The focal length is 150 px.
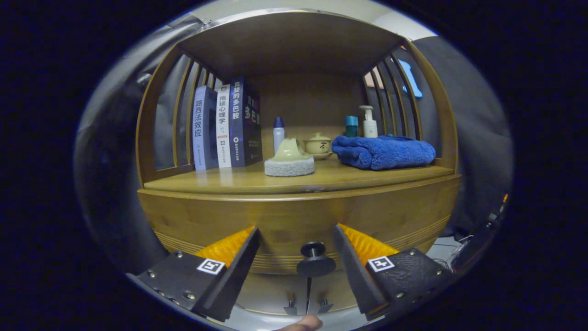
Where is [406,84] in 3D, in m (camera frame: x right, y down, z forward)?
(0.270, -0.245, 0.231)

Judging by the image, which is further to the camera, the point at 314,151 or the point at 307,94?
the point at 307,94

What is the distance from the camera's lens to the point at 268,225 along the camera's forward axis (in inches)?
5.60

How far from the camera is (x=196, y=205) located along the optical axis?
0.137 metres

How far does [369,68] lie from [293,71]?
10.94 inches

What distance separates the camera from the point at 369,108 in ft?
1.293

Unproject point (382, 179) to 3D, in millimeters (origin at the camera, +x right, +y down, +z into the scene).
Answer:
(100, 11, 154)

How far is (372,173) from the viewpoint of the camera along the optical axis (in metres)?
0.190

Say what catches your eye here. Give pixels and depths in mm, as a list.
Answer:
- white pump bottle (369, 122): 407 mm
- folded blue towel (383, 152): 190 mm
- bamboo-coloured wooden cabinet (294, 216): 141 mm
- lidded ceramic jar (318, 145): 383 mm
- teal-capped container (351, 125): 409 mm

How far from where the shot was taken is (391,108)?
331mm

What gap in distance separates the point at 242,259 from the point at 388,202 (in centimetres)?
15.7

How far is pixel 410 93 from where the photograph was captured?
230 mm

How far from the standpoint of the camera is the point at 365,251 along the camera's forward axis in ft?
0.292

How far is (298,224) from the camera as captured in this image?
0.143m

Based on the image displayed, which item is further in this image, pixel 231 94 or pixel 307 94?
pixel 307 94

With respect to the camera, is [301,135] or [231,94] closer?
[231,94]

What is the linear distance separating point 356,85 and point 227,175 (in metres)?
0.575

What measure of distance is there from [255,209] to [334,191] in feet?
0.268
